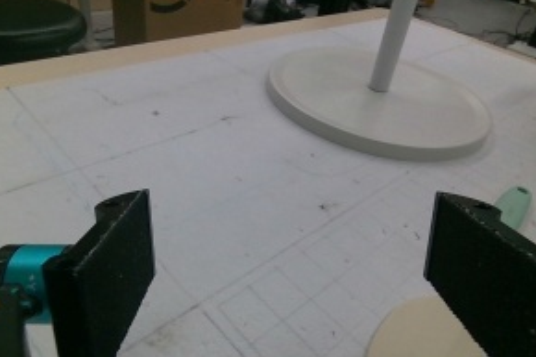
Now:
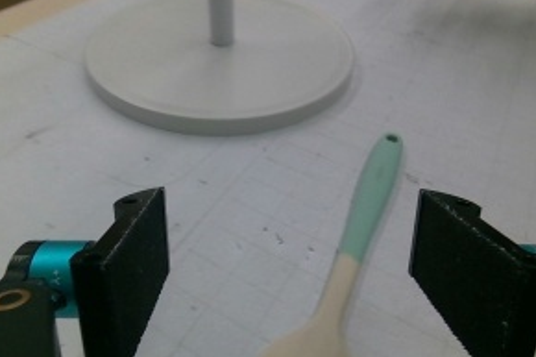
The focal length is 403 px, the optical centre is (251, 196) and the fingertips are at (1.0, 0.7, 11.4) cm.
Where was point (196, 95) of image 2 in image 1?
[356, 120]
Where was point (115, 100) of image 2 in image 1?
[291, 109]
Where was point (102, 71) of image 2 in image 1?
[282, 87]
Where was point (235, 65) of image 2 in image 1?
[387, 107]
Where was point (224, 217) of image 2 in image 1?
[372, 209]
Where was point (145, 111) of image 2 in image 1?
[315, 121]
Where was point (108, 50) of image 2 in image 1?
[286, 75]
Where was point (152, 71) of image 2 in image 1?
[321, 96]
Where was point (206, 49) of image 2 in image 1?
[364, 90]
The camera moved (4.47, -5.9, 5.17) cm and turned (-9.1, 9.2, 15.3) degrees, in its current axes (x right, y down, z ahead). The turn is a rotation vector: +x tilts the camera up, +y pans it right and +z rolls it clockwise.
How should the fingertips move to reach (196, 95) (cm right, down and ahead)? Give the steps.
In image 1: (356, 120)
Lens distortion: small
Corrected for the turn = (356, 120) rotated by (9.1, -9.2, -15.3) degrees = (260, 37)
Parallax in x = 260 - 196 = 64 px
Pixels from centre = 260 - 251 = 9 px
Depth = (focal length * move right - pixels from centre * move ahead) / parallax = (403 * 4.47 - 9 * 5.17) / 64 = (1801.41 - 46.53) / 64 = 1754.88 / 64 = 27.4 cm
Right of the camera = (x - centre x) * depth / focal length = (196 - 251) * 27.4 / 403 = -3.7 cm
Down from the camera = (y - centre y) * depth / focal length = (95 - 196) * 27.4 / 403 = -6.9 cm
From the fingertips = (right, down, depth) - fingertips = (-3.7, -6.9, 27.4) - (1.0, 0.7, 11.4) = (-4.7, -7.6, 16.0) cm
If I closed now, would that point be between the fingertips? no
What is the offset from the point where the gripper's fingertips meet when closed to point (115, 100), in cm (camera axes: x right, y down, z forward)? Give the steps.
In image 1: (291, 109)
Lens distortion: small
Corrected for the turn = (291, 109) rotated by (9.1, -9.2, -15.3) degrees = (193, 40)
Parallax in x = 193 - 115 = 78 px
Pixels from centre = 193 - 251 = -58 px
Depth = (focal length * move right - pixels from centre * move ahead) / parallax = (403 * 4.47 - (-58) * 5.17) / 78 = (1801.41 - (-299.86)) / 78 = 2101.27 / 78 = 26.9 cm
Right of the camera = (x - centre x) * depth / focal length = (115 - 251) * 26.9 / 403 = -9.1 cm
Down from the camera = (y - centre y) * depth / focal length = (100 - 196) * 26.9 / 403 = -6.4 cm
From the fingertips = (right, down, depth) - fingertips = (-9.1, -6.4, 26.9) - (1.0, 0.7, 11.4) = (-10.1, -7.1, 15.5) cm
If I closed now, would that point be between the fingertips? no
